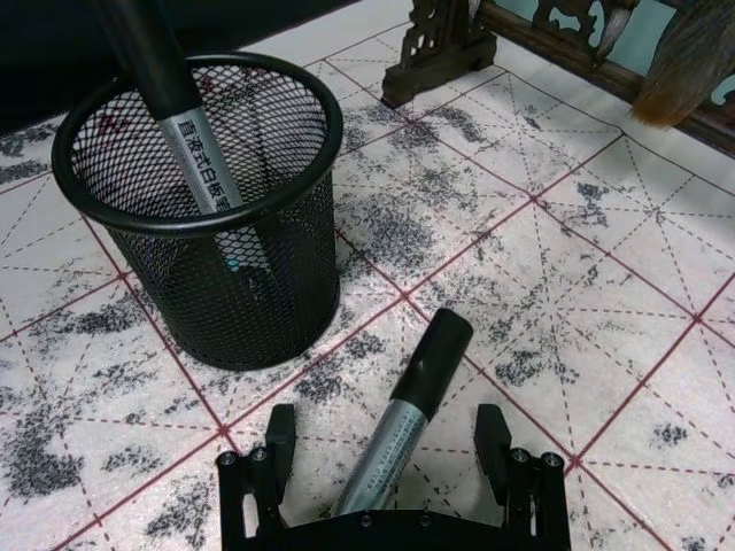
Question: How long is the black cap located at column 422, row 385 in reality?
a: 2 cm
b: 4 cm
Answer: b

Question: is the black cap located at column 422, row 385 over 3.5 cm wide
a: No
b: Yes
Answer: a

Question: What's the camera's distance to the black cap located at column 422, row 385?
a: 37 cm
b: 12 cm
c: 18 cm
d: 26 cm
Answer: c

